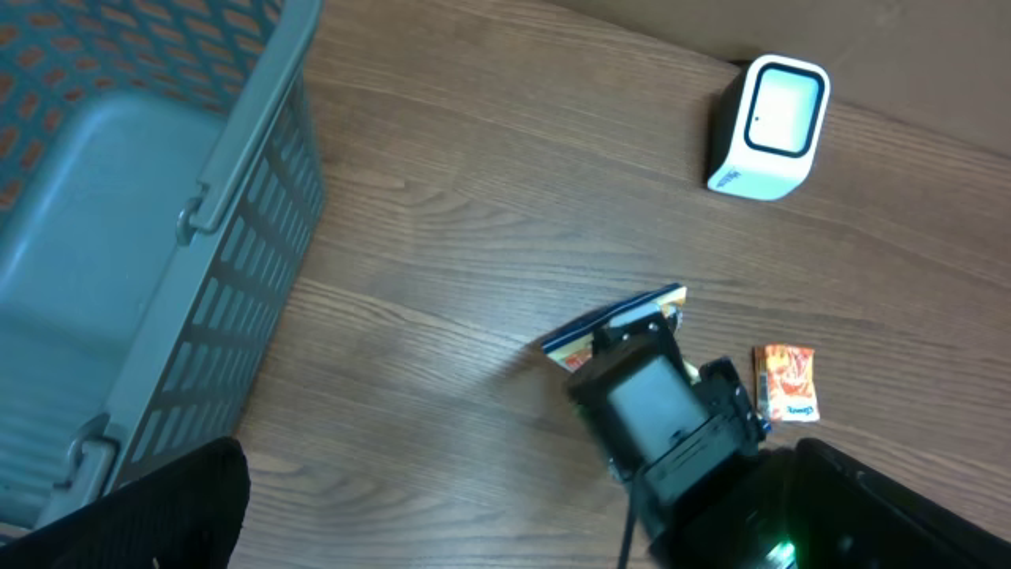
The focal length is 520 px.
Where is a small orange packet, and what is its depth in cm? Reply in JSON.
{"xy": [784, 362], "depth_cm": 51.1}
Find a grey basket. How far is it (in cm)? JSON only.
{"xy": [163, 180], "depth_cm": 47.3}
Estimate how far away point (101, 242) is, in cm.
45.7
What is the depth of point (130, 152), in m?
0.472
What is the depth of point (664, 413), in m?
0.262
